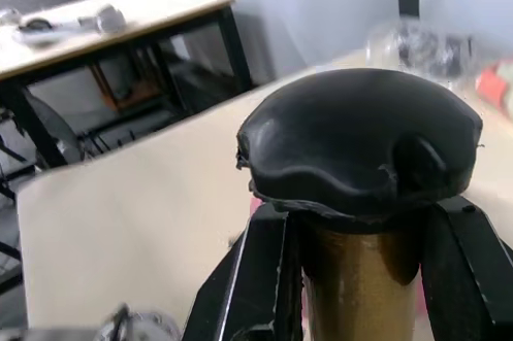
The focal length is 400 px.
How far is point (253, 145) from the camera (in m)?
0.072
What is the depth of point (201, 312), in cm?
6.2
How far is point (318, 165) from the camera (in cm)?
6.4
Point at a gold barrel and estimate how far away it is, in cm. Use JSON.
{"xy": [360, 274], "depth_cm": 8.2}
